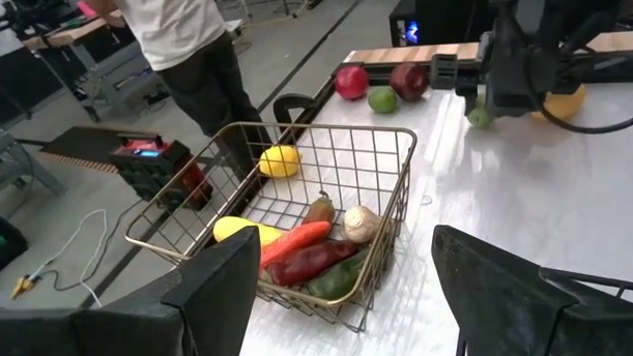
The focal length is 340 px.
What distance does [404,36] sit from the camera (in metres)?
2.193

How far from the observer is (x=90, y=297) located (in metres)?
1.672

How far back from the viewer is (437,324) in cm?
33.2

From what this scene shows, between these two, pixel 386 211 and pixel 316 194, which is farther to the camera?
pixel 316 194

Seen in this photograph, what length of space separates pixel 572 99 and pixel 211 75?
1.191 m

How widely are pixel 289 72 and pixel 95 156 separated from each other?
1.869 m

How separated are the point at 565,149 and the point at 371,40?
9.910ft

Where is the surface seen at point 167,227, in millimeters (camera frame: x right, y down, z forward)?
(-854, 282, 1902)

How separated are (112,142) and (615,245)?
3468 millimetres

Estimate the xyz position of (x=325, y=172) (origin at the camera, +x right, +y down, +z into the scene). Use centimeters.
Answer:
(1.5, -0.9, 55.3)

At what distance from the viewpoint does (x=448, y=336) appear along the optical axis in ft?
1.053

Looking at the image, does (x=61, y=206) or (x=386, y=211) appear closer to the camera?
(x=386, y=211)

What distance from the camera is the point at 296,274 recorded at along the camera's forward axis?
1.137ft

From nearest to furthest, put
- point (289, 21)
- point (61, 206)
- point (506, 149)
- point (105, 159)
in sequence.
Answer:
point (506, 149) < point (61, 206) < point (105, 159) < point (289, 21)

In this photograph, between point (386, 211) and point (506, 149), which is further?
point (506, 149)

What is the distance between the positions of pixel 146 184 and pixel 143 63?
2050mm

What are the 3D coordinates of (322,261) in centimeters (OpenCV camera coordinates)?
(0.7, 9.0, 36.0)

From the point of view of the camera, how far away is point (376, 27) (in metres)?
3.435

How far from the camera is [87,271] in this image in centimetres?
182.4

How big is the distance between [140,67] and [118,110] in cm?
48.7

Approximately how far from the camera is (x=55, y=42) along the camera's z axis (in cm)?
284.0

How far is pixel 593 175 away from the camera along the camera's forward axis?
41.7 cm

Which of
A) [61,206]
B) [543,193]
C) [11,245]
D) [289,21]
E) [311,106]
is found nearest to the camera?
[543,193]
